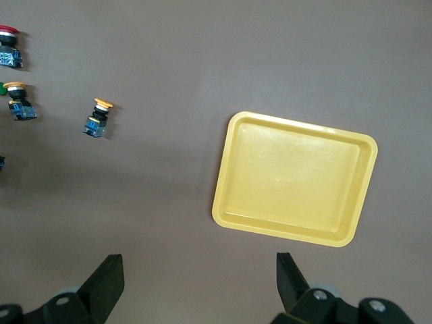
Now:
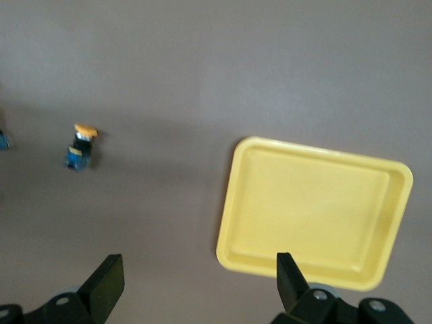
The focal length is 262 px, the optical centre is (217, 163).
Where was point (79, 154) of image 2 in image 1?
[97, 122]
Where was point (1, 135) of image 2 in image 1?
[30, 106]
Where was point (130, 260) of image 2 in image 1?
[136, 220]
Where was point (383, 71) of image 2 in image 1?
[352, 59]
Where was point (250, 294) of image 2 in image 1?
[240, 253]
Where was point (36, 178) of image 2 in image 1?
[58, 145]
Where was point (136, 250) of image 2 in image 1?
[142, 210]
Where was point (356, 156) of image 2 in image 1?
[331, 129]
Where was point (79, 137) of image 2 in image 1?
[97, 108]
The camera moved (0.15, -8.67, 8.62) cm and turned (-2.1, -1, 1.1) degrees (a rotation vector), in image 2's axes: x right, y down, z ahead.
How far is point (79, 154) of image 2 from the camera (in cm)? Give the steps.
Match in image 1: (97, 122)
Lens distortion: small
With the camera's turn undone = (97, 122) rotated by (2.1, 1, -1.1) degrees = (101, 115)
Disparity in y = 115 - 154 = -39 px
Pixels from centre = 115 - 163 = -48 px
Depth = (focal length * move down - pixels from centre * move ahead) / disparity = (262 * (-8.67) - (-48) * 8.62) / (-39) = (-2271.54 - (-413.76)) / (-39) = -1857.78 / (-39) = 47.6 cm
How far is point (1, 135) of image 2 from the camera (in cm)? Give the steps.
Match in image 1: (30, 106)
Lens distortion: small
With the camera's turn undone = (30, 106) rotated by (2.1, 1, -1.1) degrees = (34, 100)
Disparity in y = 100 - 135 = -35 px
Pixels from centre = 100 - 163 = -63 px
Depth = (focal length * move down - pixels from centre * move ahead) / disparity = (262 * (-8.67) - (-63) * 8.62) / (-35) = (-2271.54 - (-543.06)) / (-35) = -1728.48 / (-35) = 49.4 cm
